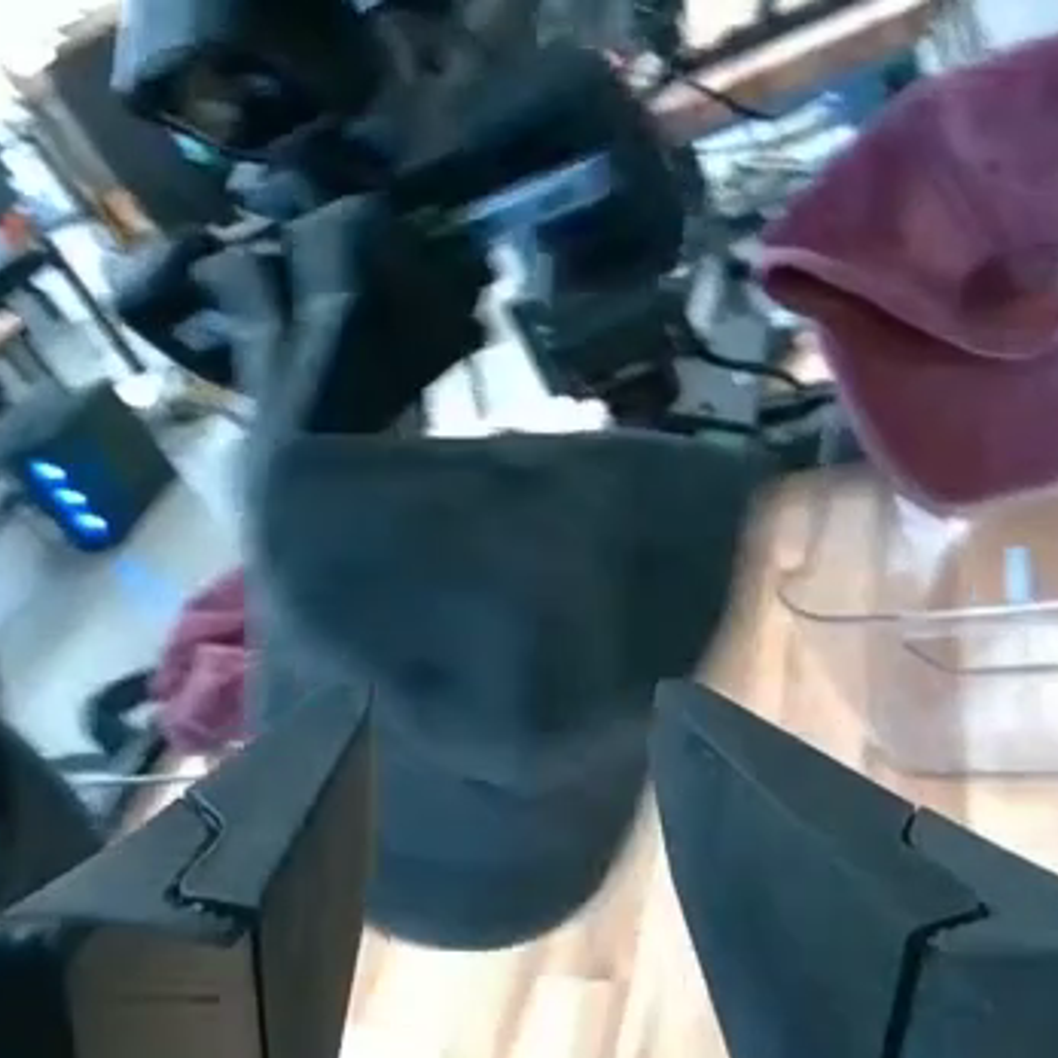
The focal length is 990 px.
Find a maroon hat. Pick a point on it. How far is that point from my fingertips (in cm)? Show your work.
Where the fingertips would meet: at (538, 729), depth ≈ 11.0 cm
Maroon hat: at (977, 254), depth ≈ 45.7 cm
Forward = object depth − fingertip depth = 45.7 − 11.0 = 34.7 cm
Right of the fingertips ≈ 23.8 cm
Down from the fingertips ≈ -16.0 cm
Total distance = √(forward² + right² + down²) = √(34.7² + 23.8² + (-16.0)²) = 45.0 cm
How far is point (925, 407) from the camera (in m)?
0.496
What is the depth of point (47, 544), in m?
3.728
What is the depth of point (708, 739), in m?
0.088
